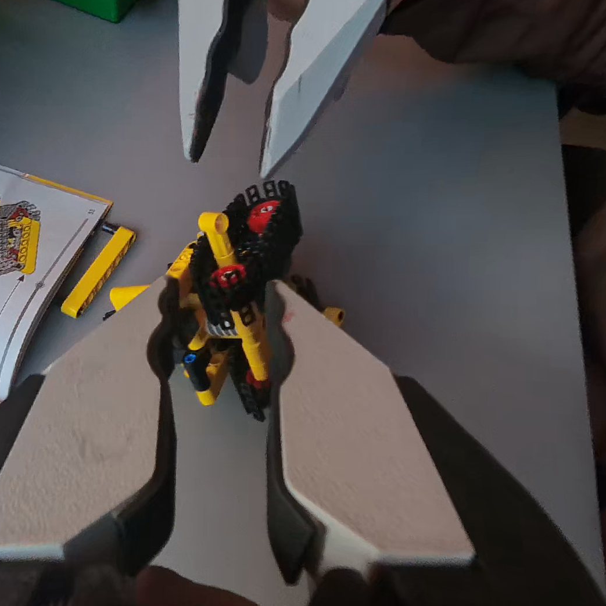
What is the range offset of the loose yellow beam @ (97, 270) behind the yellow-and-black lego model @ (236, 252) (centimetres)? About 5.8 centimeters
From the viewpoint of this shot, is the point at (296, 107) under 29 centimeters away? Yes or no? Yes
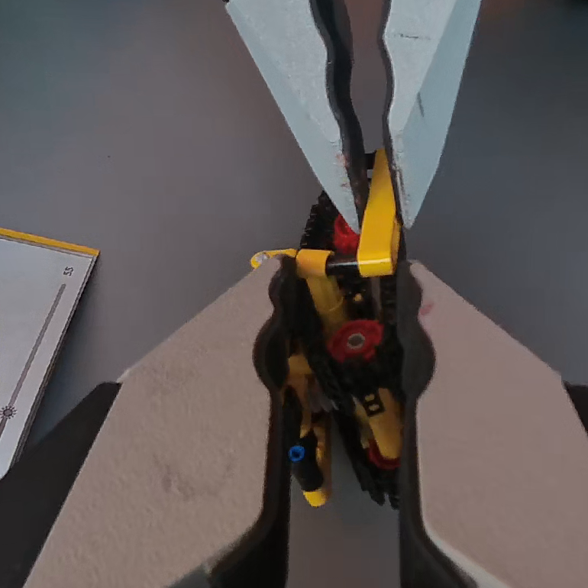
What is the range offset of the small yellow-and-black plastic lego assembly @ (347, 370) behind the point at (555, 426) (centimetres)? About 5.6 centimeters
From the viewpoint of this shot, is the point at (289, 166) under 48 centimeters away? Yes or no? Yes
